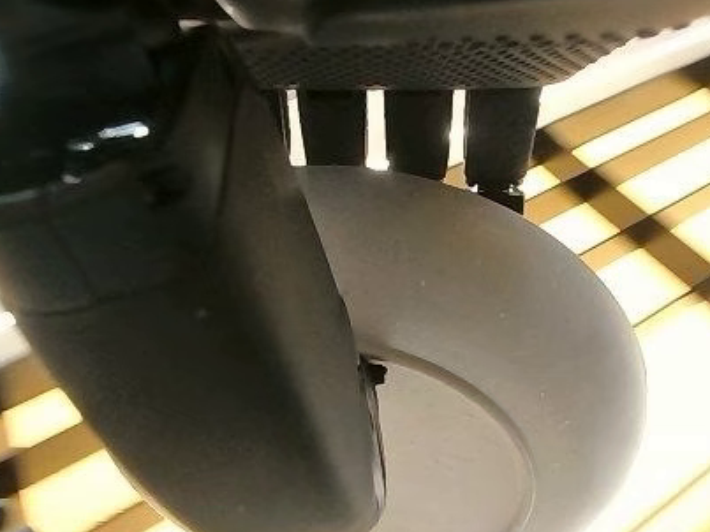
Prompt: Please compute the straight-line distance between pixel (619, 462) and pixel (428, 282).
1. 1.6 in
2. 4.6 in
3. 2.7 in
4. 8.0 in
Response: 3

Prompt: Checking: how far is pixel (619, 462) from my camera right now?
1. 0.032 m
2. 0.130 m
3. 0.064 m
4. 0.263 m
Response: 2

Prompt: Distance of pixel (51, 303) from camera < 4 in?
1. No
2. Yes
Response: 2

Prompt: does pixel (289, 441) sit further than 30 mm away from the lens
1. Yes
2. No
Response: 1

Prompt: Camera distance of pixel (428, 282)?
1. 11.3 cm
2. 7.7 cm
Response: 1

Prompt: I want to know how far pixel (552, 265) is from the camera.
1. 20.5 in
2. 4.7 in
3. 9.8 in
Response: 2

